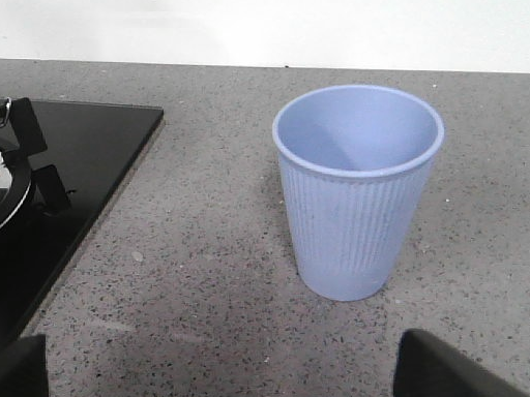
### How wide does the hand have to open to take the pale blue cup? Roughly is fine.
3 inches

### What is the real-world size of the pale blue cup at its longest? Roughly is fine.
5 inches

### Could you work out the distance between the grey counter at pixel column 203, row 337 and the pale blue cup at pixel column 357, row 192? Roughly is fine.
5 inches

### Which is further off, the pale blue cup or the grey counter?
the grey counter

